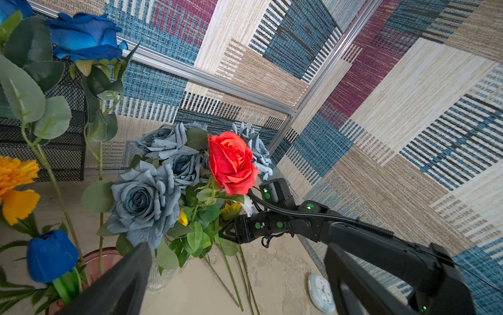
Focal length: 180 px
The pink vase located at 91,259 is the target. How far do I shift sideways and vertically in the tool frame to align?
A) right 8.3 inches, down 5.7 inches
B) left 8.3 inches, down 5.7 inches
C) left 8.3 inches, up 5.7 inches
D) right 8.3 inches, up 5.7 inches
B
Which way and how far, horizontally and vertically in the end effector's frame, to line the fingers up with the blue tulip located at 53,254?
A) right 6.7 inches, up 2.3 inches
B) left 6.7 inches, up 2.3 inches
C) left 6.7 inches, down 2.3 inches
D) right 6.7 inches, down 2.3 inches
C
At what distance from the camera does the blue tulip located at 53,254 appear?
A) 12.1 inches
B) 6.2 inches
B
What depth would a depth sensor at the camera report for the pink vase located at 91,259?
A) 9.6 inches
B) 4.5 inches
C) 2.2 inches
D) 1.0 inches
A
